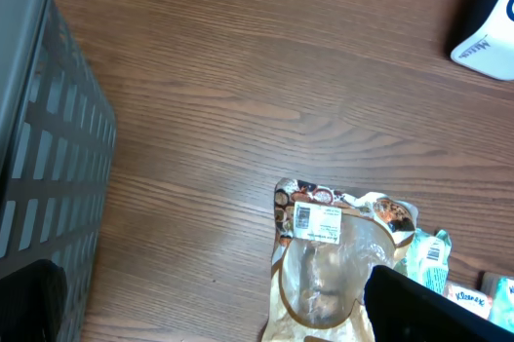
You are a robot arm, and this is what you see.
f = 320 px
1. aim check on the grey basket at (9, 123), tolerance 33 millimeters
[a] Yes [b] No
[b] No
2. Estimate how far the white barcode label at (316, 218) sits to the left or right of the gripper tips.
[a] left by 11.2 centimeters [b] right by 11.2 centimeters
[b] right by 11.2 centimeters
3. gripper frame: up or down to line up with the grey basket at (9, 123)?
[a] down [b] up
[b] up
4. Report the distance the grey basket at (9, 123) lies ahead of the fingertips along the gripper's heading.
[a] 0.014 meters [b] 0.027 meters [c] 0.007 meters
[b] 0.027 meters
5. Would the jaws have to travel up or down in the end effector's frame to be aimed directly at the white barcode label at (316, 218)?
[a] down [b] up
[a] down
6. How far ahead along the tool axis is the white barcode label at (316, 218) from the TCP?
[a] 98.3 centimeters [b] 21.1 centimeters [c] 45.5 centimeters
[b] 21.1 centimeters
